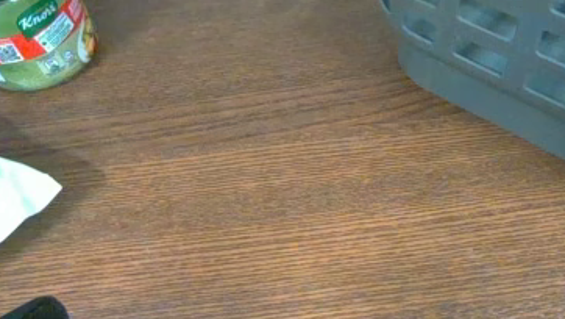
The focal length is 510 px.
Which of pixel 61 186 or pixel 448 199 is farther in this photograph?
pixel 61 186

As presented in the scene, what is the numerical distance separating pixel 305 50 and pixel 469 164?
120mm

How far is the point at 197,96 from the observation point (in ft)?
0.956

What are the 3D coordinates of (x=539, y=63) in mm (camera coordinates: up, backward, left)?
(39, -191, -103)

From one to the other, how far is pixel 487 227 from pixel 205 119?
6.12 inches

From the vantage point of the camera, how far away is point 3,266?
245 millimetres

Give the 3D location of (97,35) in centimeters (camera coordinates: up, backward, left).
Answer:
(7.8, -33.3, 11.5)

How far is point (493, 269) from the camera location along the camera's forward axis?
0.210 metres

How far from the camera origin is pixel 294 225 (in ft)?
0.776

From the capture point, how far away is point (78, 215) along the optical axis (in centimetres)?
25.6

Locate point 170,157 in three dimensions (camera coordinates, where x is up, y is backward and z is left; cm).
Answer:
(0.1, -26.8, 5.6)

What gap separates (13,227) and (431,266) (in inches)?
7.16

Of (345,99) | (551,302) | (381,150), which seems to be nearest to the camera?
(551,302)

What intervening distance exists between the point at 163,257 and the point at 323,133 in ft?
0.321

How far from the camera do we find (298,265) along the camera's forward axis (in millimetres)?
225

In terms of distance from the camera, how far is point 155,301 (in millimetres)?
225

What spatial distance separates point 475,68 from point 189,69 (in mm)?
165

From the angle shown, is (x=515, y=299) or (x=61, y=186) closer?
(x=515, y=299)

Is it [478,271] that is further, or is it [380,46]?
[380,46]

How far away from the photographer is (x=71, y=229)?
251 mm

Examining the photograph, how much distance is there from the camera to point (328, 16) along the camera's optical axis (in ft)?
1.044

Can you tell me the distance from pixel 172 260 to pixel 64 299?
0.153 feet

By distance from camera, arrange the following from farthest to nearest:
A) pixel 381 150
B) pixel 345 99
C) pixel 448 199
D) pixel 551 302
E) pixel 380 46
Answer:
pixel 380 46 → pixel 345 99 → pixel 381 150 → pixel 448 199 → pixel 551 302
